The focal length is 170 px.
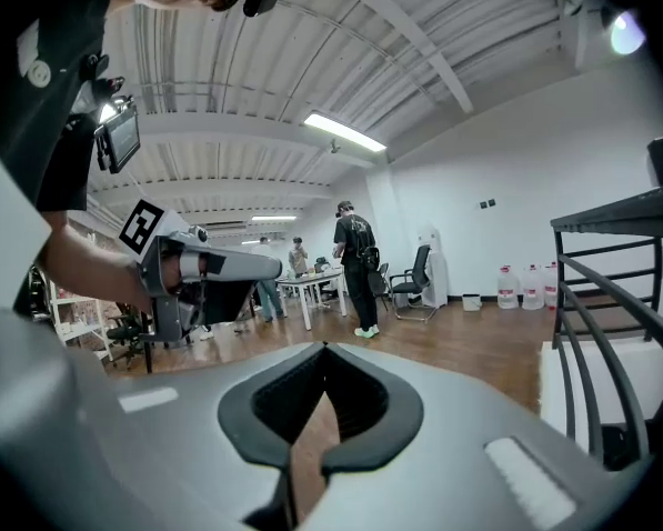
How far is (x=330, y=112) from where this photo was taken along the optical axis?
68.58 inches

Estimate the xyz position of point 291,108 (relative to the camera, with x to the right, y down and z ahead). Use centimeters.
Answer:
(-47.6, -191.6, 156.1)

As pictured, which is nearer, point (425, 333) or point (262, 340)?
point (425, 333)

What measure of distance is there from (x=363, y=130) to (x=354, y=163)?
56.1 cm

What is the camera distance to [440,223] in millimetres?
2258

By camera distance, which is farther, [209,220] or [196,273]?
[209,220]

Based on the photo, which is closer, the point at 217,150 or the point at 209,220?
the point at 217,150

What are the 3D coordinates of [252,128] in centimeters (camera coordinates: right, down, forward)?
(-91.4, -160.6, 151.9)

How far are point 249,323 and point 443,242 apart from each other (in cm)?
371.5

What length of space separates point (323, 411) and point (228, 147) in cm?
323.5

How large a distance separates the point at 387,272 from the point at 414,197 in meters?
1.386

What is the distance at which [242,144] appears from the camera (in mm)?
1988

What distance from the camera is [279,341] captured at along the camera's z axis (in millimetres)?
2066

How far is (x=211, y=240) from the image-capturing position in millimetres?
4195

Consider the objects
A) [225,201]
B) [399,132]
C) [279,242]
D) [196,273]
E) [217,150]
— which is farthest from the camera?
[279,242]

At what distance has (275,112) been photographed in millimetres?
1572

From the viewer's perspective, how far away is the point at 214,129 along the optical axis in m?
1.276

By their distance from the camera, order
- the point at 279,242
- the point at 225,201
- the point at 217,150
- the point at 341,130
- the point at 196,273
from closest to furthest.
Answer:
the point at 196,273 → the point at 341,130 → the point at 217,150 → the point at 225,201 → the point at 279,242

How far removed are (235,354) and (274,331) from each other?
774mm

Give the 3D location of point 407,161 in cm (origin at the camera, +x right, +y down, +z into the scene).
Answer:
(127.3, -173.3, 241.8)

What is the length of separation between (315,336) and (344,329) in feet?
1.293

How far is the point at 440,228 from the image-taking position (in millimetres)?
2274

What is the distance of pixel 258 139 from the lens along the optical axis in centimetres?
161.1
